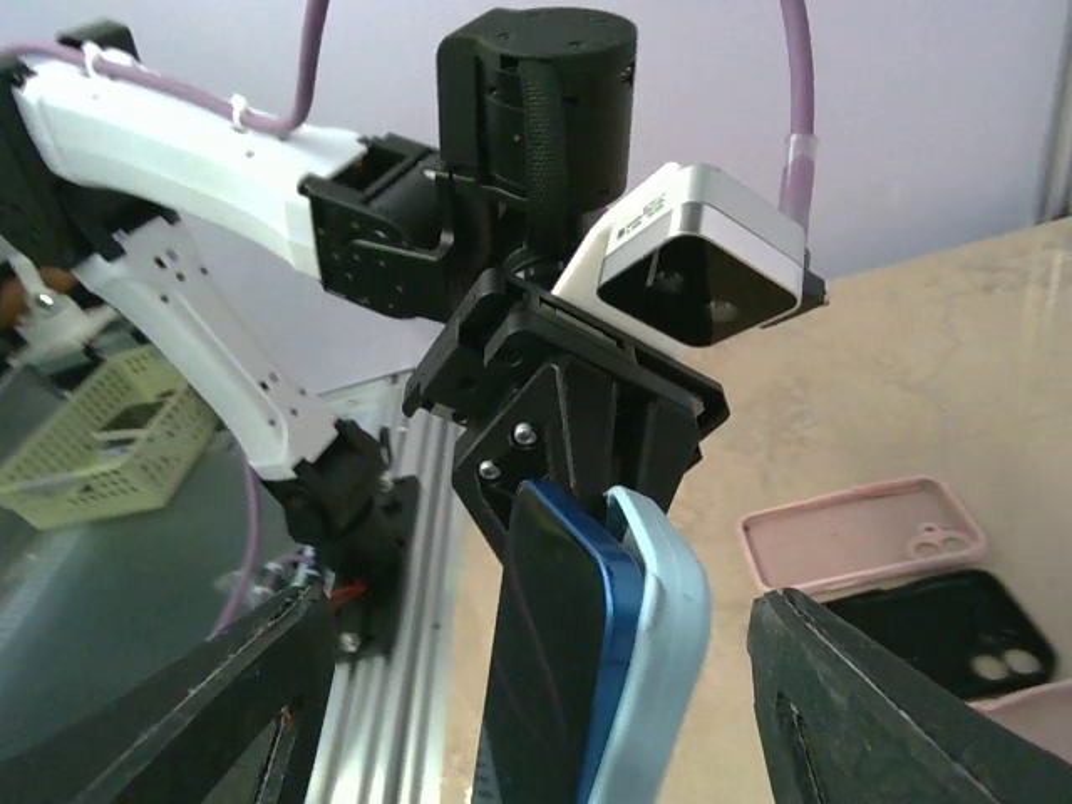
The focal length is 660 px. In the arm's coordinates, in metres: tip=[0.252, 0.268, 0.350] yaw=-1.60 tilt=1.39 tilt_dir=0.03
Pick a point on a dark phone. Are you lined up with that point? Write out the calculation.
Dark phone: pixel (958, 627)
Where the gripper would land if it went straight down: (585, 716)
Gap right in the image ≈ 0.171 m
Gap up in the image ≈ 0.182 m
Image right, in the arm's axes = (cos(yaw), sin(yaw)) = (cos(-1.60), sin(-1.60)) = (-0.029, -1.000)
Image up, in the arm's axes = (-sin(yaw), cos(yaw)) = (1.000, -0.029)
Move = gap right * image right + gap up * image up = 0.171 * (-0.029, -1.000) + 0.182 * (1.000, -0.029) = (0.177, -0.176) m
Goal = tip + move = (0.252, 0.268) + (0.177, -0.176) = (0.429, 0.092) m
Length of the move = sqrt(0.177^2 + (-0.176)^2) = 0.250 m
Lined up (within 0.02 m)? 0.250 >= 0.02, so no
